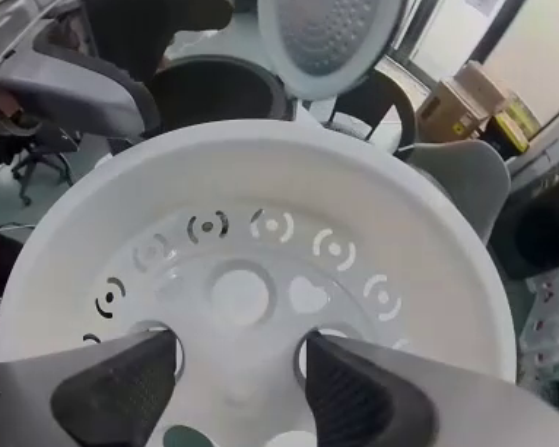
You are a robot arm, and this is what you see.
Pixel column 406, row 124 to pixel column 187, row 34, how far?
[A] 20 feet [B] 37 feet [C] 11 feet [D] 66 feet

C

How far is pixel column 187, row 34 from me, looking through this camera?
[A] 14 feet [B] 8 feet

B

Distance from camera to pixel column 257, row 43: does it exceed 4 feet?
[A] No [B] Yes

B

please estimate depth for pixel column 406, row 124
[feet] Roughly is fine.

3 feet.

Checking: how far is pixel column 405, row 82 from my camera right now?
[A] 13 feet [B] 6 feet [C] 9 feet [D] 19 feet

C

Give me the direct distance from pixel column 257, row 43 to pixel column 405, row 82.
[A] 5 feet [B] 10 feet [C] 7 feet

C

